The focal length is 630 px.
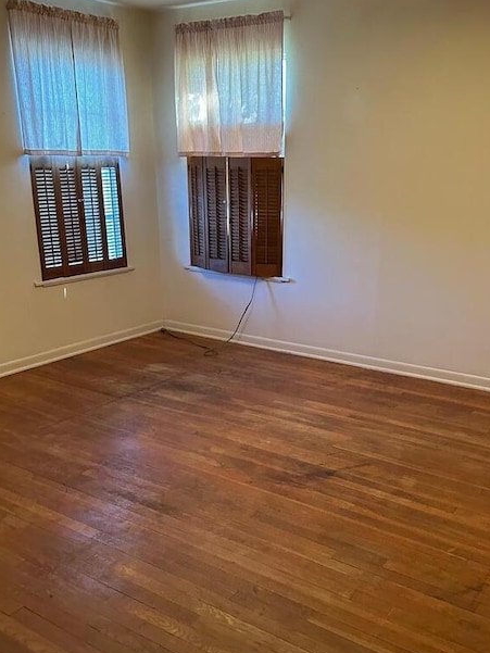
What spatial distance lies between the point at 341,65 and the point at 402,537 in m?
3.30

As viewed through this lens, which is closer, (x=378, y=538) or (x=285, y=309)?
(x=378, y=538)

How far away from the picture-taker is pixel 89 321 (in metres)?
5.28

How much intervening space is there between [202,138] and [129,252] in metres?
1.13

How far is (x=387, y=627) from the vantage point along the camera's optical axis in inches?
80.7

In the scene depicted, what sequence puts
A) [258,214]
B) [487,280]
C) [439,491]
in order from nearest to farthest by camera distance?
1. [439,491]
2. [487,280]
3. [258,214]

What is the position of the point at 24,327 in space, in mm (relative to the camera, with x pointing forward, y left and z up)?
(4803, 1637, -16)

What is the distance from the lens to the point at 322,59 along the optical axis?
4556 millimetres

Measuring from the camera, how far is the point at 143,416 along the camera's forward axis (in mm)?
3895

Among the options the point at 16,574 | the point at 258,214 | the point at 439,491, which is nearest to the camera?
the point at 16,574

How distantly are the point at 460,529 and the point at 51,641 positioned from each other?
1667 mm

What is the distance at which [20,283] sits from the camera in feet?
15.5

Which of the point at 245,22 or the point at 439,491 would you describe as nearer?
the point at 439,491

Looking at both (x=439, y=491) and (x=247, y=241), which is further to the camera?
(x=247, y=241)

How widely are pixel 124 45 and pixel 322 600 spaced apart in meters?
4.54

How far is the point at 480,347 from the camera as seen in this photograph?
4265 mm

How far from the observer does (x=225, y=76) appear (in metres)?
4.93

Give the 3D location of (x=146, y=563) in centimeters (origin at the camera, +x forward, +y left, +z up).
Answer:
(244, 39, -93)

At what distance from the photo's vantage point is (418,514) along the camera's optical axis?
2733mm

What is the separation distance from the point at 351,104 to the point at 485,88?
92 centimetres

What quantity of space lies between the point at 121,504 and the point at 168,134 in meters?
3.57

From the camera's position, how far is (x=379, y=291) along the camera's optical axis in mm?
4628

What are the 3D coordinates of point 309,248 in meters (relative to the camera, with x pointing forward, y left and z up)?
(4.91, -0.50, 0.60)
